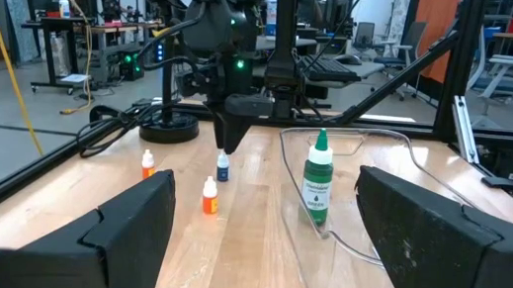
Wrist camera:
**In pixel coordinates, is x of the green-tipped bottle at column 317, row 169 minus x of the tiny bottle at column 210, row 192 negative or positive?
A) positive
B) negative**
A

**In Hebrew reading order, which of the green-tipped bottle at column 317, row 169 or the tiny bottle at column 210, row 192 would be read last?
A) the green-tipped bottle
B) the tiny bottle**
B

